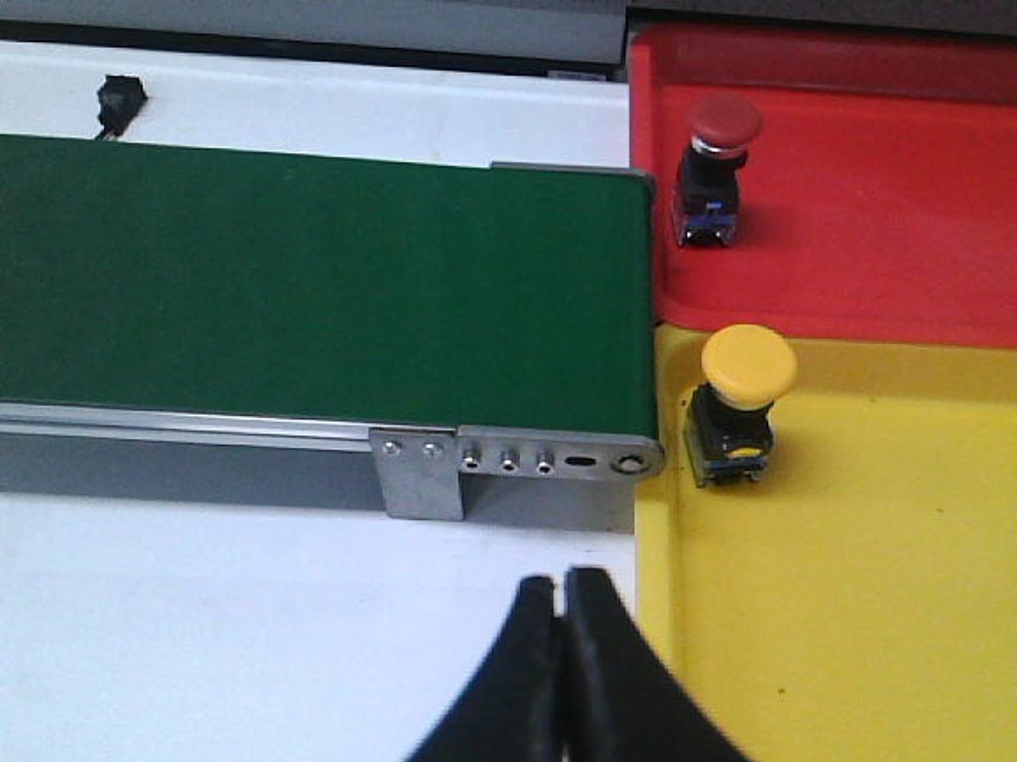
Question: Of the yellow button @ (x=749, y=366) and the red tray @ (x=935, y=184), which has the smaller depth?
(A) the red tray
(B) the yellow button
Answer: B

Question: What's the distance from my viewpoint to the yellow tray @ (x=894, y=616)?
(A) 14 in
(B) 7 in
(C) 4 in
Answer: A

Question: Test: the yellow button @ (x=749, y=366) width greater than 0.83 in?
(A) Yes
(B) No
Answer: A

